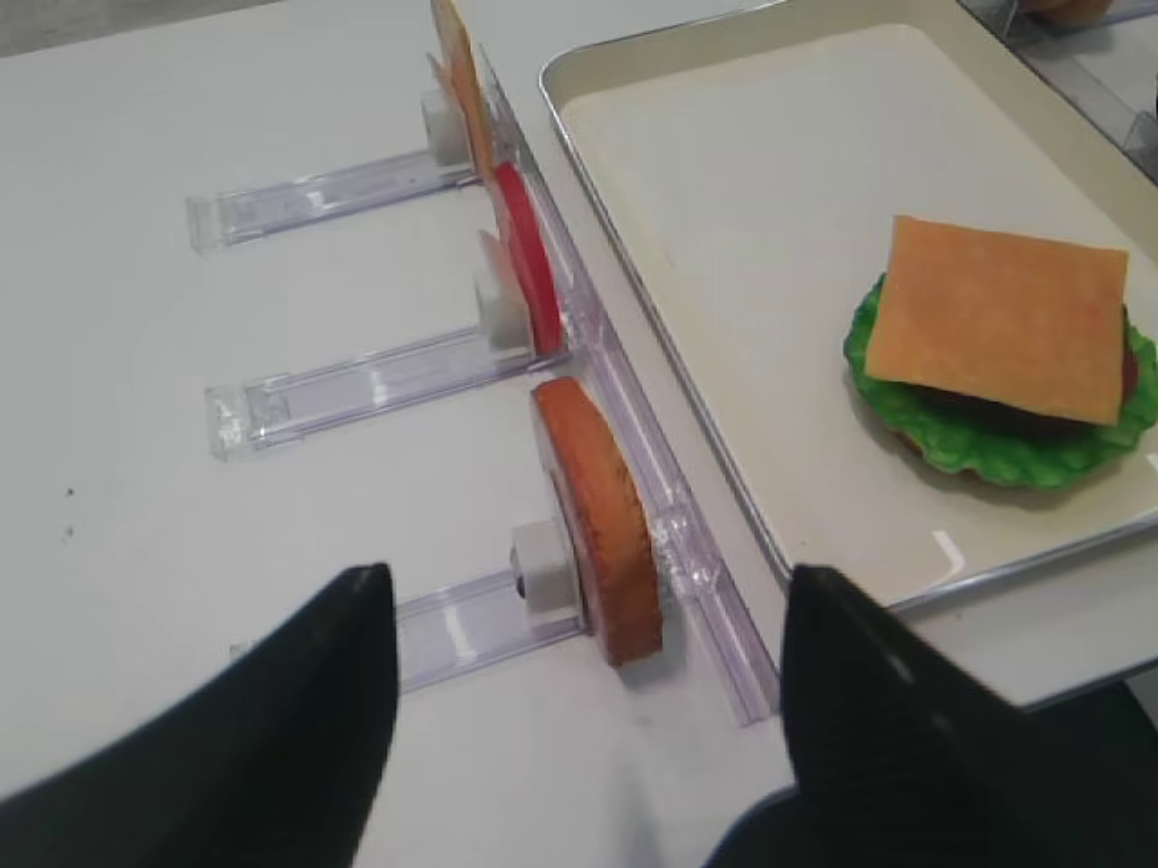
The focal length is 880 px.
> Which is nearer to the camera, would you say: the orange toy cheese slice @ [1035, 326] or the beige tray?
The orange toy cheese slice
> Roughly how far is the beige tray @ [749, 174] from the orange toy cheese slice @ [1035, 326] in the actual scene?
18 cm
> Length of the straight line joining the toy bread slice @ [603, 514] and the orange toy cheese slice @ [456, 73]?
27 cm
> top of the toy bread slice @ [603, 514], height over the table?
10 cm
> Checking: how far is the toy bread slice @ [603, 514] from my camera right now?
25 cm
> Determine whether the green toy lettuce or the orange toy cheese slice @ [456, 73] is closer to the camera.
The green toy lettuce
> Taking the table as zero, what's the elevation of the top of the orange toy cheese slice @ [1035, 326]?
5 cm
